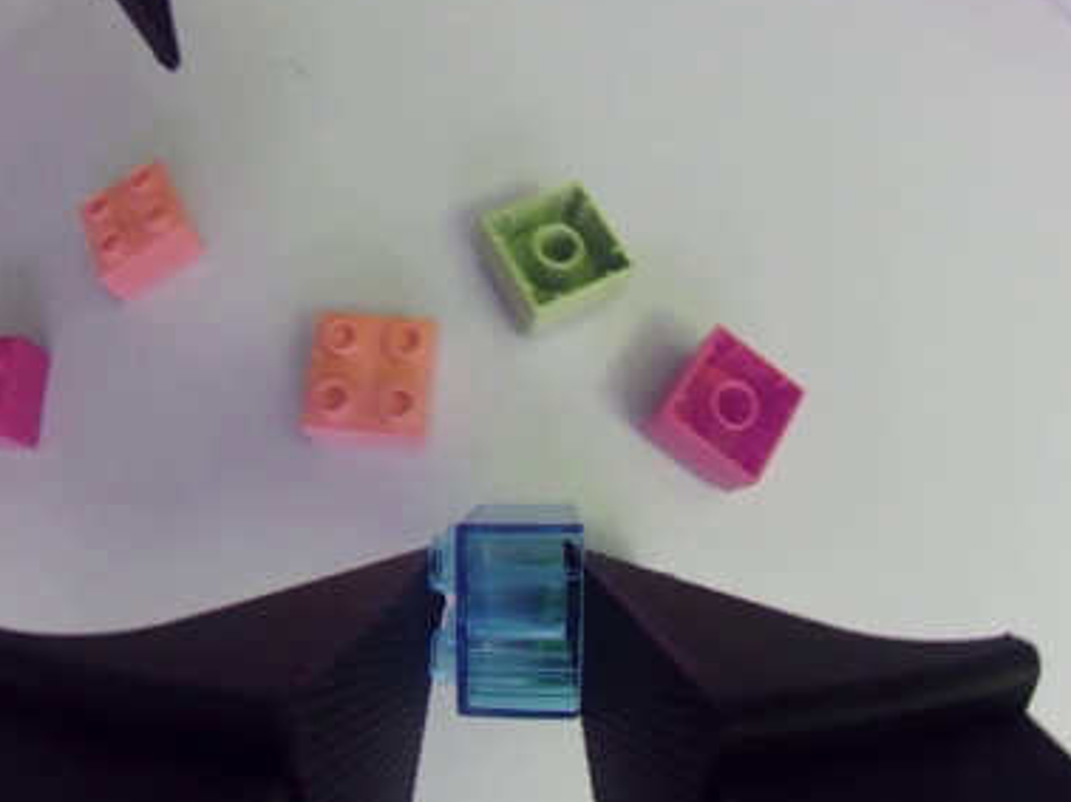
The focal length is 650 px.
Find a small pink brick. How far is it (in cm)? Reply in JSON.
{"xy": [718, 423], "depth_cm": 16.1}
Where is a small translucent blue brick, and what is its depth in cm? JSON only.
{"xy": [511, 551], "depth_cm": 9.9}
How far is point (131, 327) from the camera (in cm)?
17.3
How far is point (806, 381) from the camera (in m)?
0.19
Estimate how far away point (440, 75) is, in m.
0.21
